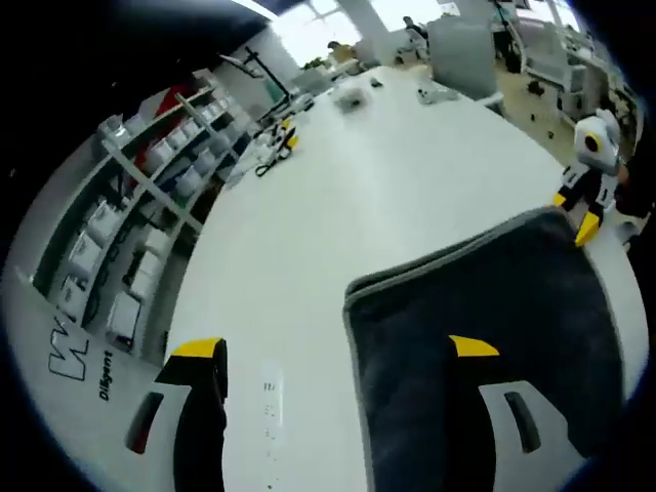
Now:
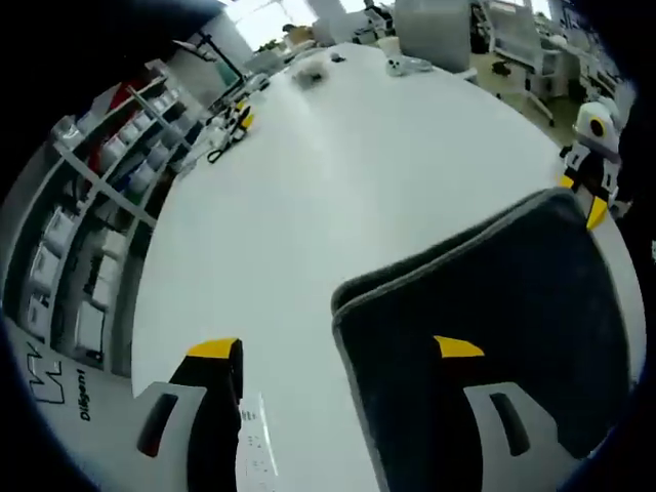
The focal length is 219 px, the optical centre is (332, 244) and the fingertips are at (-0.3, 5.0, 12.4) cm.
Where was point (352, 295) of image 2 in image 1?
[361, 289]
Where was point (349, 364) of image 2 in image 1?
[354, 351]
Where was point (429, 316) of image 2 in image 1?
[440, 315]
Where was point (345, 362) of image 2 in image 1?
[352, 349]
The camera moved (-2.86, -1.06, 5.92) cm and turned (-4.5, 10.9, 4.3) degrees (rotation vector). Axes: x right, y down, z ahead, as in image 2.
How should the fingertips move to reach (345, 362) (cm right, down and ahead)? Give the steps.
Same point in image 1: (352, 349)
Lens distortion: too large to triangulate
Depth ~ 19.1 cm
Right of the camera ~ 1.3 cm
Down from the camera ~ 11.5 cm
Offset = (right, down, depth) - fingertips = (1.3, 11.5, 19.1) - (-0.3, 5.0, 12.4) = (1.6, 6.5, 6.7) cm
Between the fingers? no
